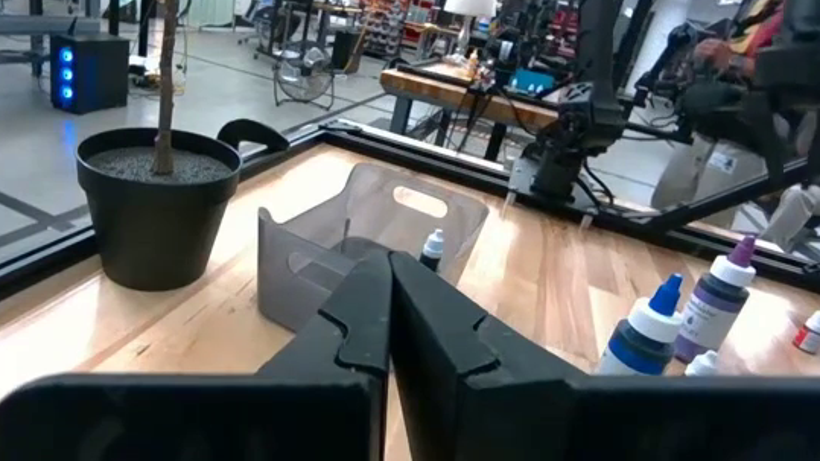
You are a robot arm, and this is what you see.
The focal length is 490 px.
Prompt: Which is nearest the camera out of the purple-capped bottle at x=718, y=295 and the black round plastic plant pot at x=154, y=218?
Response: the black round plastic plant pot

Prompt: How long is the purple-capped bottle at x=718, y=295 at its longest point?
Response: ~12.0 centimeters

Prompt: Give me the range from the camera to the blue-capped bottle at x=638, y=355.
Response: ~30.6 centimeters

